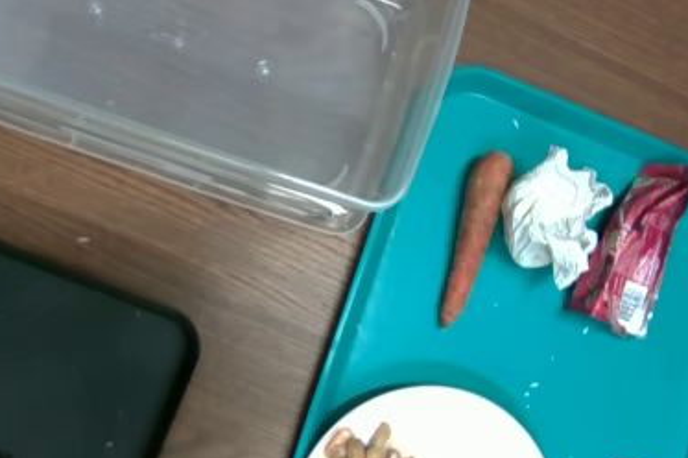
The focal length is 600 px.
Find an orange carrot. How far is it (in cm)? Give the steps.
Location: (495, 167)
Opposite edges: (448, 326), (498, 152)
Apparent size = sqrt((498 - 448)**2 + (326 - 152)**2) = 181 px
Actual size ~ 12.4 cm
Depth = focal length * actual size / apparent size = 600 * 12.4 / 181 = 41.1 cm
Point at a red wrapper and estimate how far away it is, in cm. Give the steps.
Location: (616, 289)
Opposite edges: (606, 321), (660, 165)
Apparent size = sqrt((660 - 606)**2 + (321 - 165)**2) = 165 px
Actual size ~ 12.4 cm
Depth = focal length * actual size / apparent size = 600 * 12.4 / 165 = 45.1 cm
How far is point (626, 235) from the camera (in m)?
0.422
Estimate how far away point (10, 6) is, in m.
0.390
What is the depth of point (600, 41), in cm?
46.0
